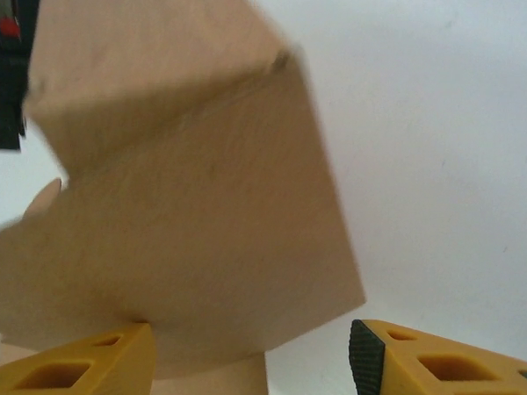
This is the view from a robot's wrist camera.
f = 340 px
the brown cardboard box at (196, 224) lateral side = left
TCP vertical move in camera frame for the brown cardboard box at (196, 224) = up
